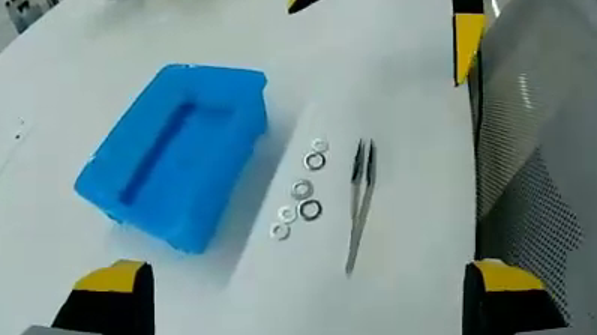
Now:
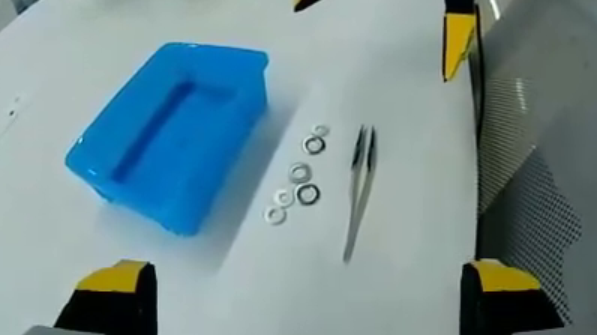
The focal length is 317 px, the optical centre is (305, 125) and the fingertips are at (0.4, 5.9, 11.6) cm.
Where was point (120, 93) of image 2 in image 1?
[124, 117]
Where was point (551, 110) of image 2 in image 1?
[550, 108]
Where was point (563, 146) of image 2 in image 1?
[562, 145]
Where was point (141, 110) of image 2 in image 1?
[145, 133]
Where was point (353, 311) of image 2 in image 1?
[356, 321]
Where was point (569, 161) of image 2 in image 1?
[569, 162]
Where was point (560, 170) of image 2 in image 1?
[559, 170]
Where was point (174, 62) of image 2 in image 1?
[175, 84]
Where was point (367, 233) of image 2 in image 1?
[368, 245]
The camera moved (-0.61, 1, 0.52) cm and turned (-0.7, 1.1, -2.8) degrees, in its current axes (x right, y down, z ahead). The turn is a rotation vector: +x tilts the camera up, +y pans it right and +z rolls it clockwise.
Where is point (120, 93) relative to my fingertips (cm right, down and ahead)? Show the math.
Match in image 1: (124, 117)
Lens distortion: too large to triangulate
Depth by eye ≈ 24.8 cm
Right of the camera ≈ -16.5 cm
Down from the camera ≈ -2.8 cm
From the fingertips = (right, down, depth) - fingertips = (-16.5, -2.8, 24.8) - (0.4, 5.9, 11.6) = (-16.9, -8.7, 13.2) cm
Is that point where the fingertips would close? no
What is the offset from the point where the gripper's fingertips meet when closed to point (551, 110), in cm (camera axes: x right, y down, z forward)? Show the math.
Match in image 1: (550, 108)
Lens distortion: too large to triangulate
Depth by eye ≈ 23.3 cm
Right of the camera ≈ 23.2 cm
Down from the camera ≈ -1.4 cm
From the fingertips = (right, down, depth) - fingertips = (23.2, -1.4, 23.3) - (0.4, 5.9, 11.6) = (22.8, -7.3, 11.7) cm
Is that point where the fingertips would close? no
